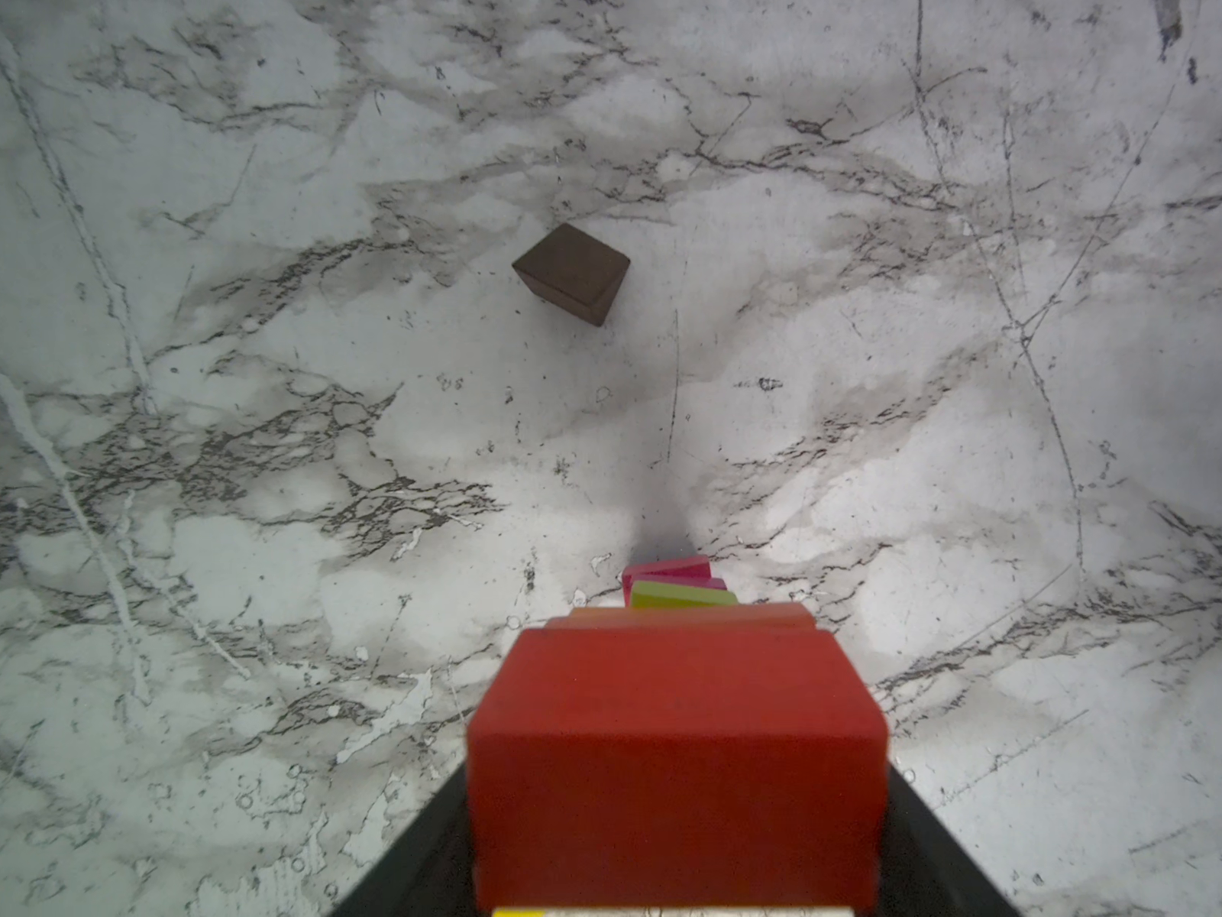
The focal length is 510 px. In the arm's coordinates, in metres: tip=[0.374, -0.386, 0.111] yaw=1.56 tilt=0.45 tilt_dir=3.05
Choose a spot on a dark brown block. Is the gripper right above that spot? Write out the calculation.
Dark brown block: at (570, 272)
Spot straight below the gripper: (668, 767)
Offset right in the picture ≈ -0.029 m
Offset up in the picture ≈ 0.114 m
Picture right, in the arm's axes = (cos(yaw), sin(yaw)) = (cos(1.56), sin(1.56)) = (0.011, 1.000)
Picture up, in the arm's axes = (-sin(yaw), cos(yaw)) = (-1.000, 0.011)
Move = offset right × picture right + offset up × picture up = -0.029 × (0.011, 1.000) + 0.114 × (-1.000, 0.011) = (-0.114, -0.028) m
New position = tip + move = (0.374, -0.386) + (-0.114, -0.028) = (0.260, -0.414) m
Distance to move = √((-0.114)² + (-0.028)²) = 0.117 m
Lined up (within 0.02 m)? 0.117 ≥ 0.02, so no
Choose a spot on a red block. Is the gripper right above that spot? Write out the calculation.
Red block: at (677, 698)
Spot straight below the gripper: (668, 767)
Offset right in the picture ≈ 0.000 m
Offset up in the picture ≈ 0.019 m
Picture right, in the arm's axes = (cos(yaw), sin(yaw)) = (cos(1.56), sin(1.56)) = (0.011, 1.000)
Picture up, in the arm's axes = (-sin(yaw), cos(yaw)) = (-1.000, 0.011)
Move = offset right × picture right + offset up × picture up = 0.000 × (0.011, 1.000) + 0.019 × (-1.000, 0.011) = (-0.019, 0.000) m
New position = tip + move = (0.374, -0.386) + (-0.019, 0.000) = (0.355, -0.386) m
Distance to move = √((-0.019)² + 0.000²) = 0.019 m
Lined up (within 0.02 m)? 0.019 < 0.02, so yes
